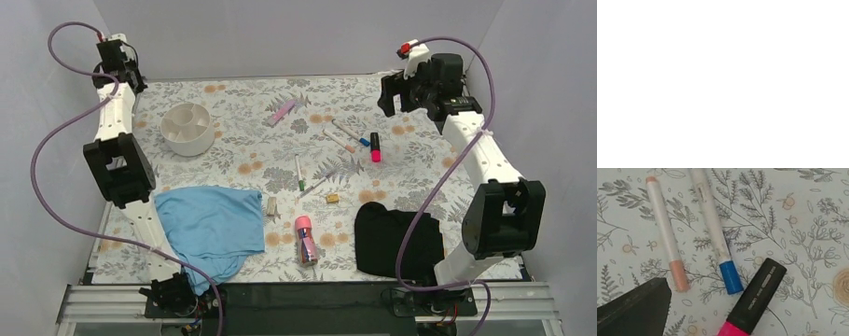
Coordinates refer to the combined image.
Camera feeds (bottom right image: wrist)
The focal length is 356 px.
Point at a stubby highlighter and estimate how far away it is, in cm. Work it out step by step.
Position in the image: (748, 310)
Opposite edges: (736, 303), (761, 317)
Size in pixels = √((761 - 736)² + (317 - 303)²) = 29 px
Actual size ≈ 2.6 cm
Depth = focal length × actual size / size in pixels = 356 × 2.6 / 29 = 31.9 cm
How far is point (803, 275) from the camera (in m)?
0.356
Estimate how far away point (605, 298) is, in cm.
35.1
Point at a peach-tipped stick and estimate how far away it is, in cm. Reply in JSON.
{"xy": [667, 233], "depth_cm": 35.3}
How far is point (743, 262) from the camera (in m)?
0.358
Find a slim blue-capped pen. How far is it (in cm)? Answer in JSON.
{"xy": [710, 225], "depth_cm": 35.2}
